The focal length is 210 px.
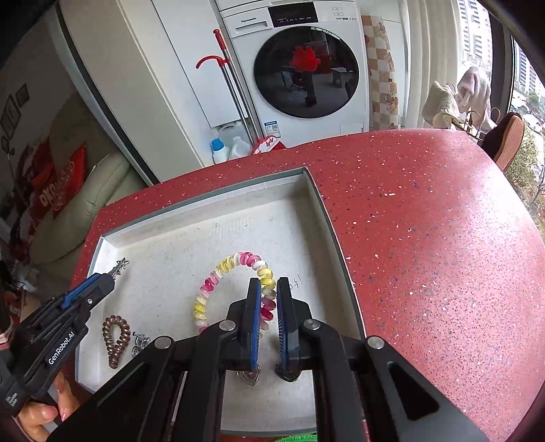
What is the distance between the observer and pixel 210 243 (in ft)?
0.688

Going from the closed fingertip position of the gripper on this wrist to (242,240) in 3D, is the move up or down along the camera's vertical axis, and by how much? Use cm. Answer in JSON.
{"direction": "up", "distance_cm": 2.8}

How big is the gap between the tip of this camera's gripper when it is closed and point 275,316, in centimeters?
3.4

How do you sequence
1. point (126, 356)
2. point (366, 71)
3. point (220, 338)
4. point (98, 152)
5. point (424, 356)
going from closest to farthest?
point (220, 338) < point (424, 356) < point (126, 356) < point (366, 71) < point (98, 152)

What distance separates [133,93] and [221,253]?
77.9 centimetres

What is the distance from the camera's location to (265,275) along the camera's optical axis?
5.04 inches

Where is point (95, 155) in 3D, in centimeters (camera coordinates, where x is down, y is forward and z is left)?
(-45.2, 85.7, 99.8)

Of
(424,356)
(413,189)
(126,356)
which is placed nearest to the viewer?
(424,356)

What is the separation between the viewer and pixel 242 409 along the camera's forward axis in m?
0.114

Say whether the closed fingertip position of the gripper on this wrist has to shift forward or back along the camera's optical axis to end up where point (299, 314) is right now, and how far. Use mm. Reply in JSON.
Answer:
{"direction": "back", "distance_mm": 48}

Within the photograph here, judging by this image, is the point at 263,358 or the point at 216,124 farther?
the point at 216,124

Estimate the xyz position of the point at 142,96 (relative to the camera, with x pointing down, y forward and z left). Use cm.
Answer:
(-50.5, 55.3, 45.9)

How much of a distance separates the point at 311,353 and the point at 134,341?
19.5 cm

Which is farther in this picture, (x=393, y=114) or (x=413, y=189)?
(x=393, y=114)

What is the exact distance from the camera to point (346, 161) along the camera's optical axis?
23.2 cm

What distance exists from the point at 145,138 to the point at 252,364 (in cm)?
93.6

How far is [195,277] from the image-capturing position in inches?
7.51

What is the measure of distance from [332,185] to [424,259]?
4.83 inches

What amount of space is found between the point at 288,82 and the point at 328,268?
95.0cm

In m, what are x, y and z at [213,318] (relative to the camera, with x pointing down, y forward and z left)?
(0.072, 0.162, 0.044)

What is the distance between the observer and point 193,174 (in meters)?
0.303

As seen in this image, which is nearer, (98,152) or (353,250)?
(353,250)

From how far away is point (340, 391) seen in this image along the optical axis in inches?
1.61

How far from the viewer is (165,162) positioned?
2.723 feet

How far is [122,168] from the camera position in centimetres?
77.2

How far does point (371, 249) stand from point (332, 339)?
0.406ft

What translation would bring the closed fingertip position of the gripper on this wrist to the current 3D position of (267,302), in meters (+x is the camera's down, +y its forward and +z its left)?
(0.004, -0.011, 0.000)
